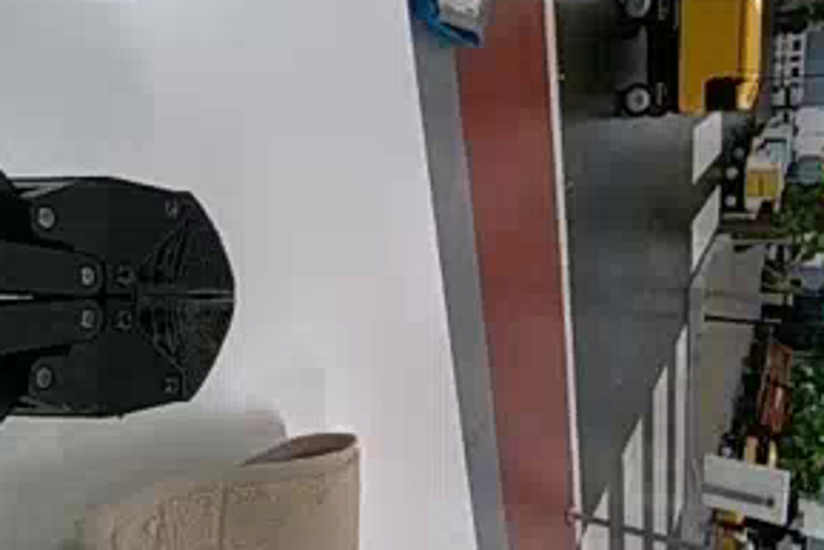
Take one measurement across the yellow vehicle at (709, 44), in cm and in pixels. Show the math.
Physical size ~ 64.5 cm
Edge pixels: (648, 44), (762, 44)
Apparent size = 762 - 648 = 114 px
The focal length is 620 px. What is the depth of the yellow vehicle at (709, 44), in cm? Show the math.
Depth = focal length * physical size / apparent size = 620 * 64.5 / 114 = 350.8 cm
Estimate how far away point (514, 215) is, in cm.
265.3
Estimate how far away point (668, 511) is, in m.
5.965
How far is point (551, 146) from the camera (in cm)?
293.9
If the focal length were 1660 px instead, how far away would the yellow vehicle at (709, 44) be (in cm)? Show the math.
Depth = focal length * physical size / apparent size = 1660 * 64.5 / 114 = 939.2 cm
